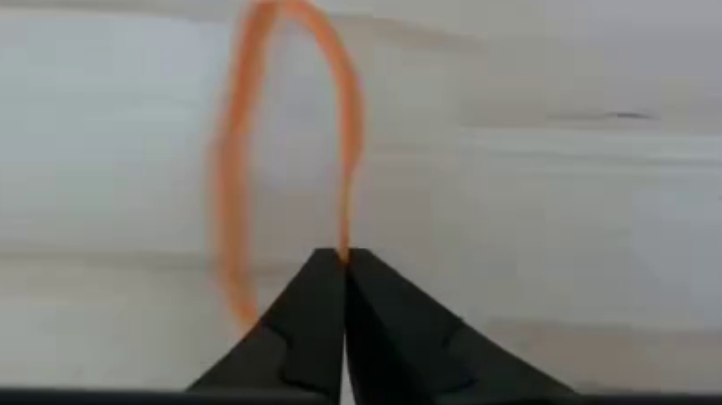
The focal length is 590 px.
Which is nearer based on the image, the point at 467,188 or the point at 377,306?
the point at 377,306

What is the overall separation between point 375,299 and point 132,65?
0.285 feet

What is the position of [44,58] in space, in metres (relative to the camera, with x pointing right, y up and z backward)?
(-0.077, 0.035, -0.131)

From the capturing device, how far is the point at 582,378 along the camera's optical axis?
0.14m

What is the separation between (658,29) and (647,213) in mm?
39

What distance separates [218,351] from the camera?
5.65 inches

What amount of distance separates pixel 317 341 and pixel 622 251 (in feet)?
0.30

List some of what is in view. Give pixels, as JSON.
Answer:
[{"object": "orange rubber band", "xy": [285, 141]}]

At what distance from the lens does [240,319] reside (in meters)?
0.14

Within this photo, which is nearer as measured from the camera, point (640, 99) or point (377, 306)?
point (377, 306)

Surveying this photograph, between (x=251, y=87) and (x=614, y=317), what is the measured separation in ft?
0.32

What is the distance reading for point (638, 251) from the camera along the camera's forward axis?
0.14 meters

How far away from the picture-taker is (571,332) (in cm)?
14.0

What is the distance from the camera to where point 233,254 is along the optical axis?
0.14 meters

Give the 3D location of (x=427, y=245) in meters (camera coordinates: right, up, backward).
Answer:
(0.015, -0.010, -0.137)

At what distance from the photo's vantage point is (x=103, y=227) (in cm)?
13.9

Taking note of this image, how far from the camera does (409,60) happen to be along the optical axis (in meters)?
0.13
